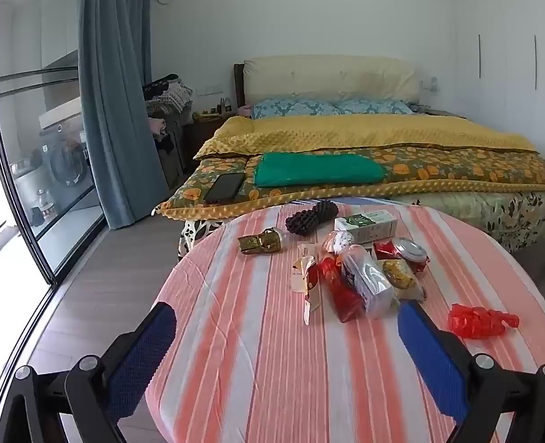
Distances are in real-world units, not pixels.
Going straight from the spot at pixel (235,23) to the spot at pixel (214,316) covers 2.63 m.
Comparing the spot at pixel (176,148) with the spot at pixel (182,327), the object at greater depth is the spot at pixel (176,148).
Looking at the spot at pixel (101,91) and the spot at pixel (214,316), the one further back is the spot at pixel (101,91).
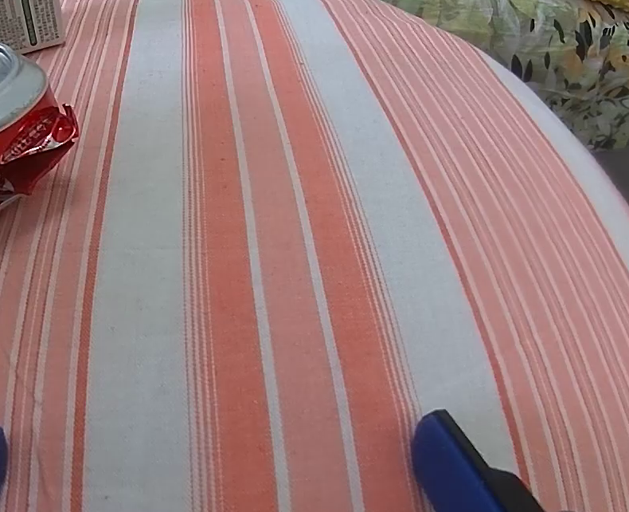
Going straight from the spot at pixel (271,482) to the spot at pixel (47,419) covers 0.06 m.
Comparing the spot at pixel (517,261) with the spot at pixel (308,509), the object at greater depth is the spot at pixel (517,261).
